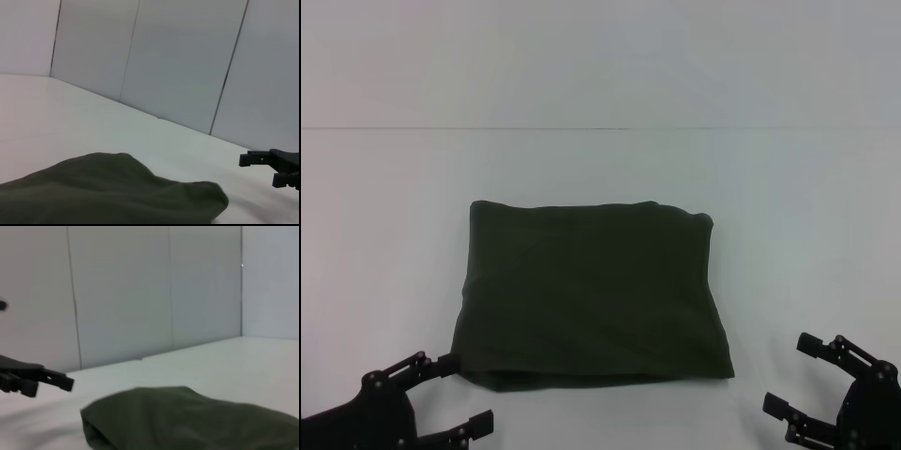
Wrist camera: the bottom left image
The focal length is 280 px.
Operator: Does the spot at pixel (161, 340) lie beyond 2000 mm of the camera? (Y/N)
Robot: N
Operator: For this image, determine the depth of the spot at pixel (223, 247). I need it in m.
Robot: 1.21 m or so.
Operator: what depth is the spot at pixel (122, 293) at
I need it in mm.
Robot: Somewhere near 974 mm.
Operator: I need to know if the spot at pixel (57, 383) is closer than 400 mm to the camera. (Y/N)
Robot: N
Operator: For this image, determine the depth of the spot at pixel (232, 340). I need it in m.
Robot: Maybe 1.23 m.
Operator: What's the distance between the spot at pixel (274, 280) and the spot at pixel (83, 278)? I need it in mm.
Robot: ~763 mm
